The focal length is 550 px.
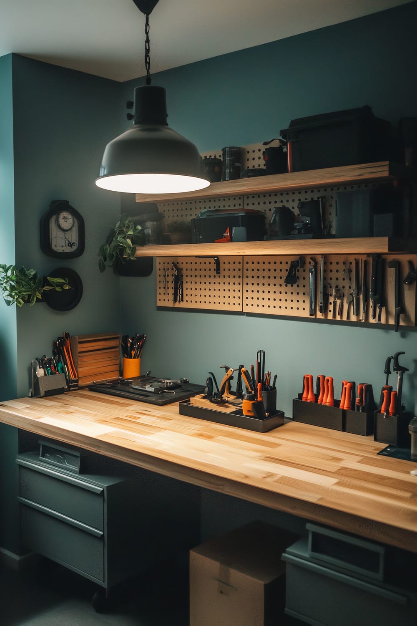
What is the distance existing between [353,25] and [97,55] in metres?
1.35

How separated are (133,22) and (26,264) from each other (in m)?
1.37

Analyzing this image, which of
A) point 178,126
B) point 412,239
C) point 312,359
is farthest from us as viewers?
point 178,126

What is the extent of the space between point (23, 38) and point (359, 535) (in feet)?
8.76

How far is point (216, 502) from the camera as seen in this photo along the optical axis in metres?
2.99

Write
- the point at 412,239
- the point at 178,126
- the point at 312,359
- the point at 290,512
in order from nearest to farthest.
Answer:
the point at 290,512 < the point at 412,239 < the point at 312,359 < the point at 178,126

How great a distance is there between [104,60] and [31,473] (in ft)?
7.39

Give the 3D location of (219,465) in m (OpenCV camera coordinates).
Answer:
(0.04, 0.54, 1.95)

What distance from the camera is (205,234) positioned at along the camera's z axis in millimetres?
2695

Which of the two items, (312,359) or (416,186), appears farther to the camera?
(312,359)

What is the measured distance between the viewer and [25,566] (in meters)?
3.02

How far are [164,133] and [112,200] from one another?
1.73m

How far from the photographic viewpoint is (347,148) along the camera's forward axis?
7.14 ft

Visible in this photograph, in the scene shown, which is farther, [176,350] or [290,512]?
[176,350]

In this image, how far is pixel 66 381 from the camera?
10.2 feet

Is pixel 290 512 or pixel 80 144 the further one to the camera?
pixel 80 144

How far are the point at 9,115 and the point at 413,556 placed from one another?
2.79m

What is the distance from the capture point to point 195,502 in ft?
9.89

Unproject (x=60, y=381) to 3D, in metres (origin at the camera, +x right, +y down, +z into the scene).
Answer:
(-0.83, 0.38, 3.06)

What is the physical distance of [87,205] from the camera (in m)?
3.32

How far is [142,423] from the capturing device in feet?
8.20

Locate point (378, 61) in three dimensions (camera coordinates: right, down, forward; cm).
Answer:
(73, -109, 236)

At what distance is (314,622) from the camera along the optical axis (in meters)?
1.78
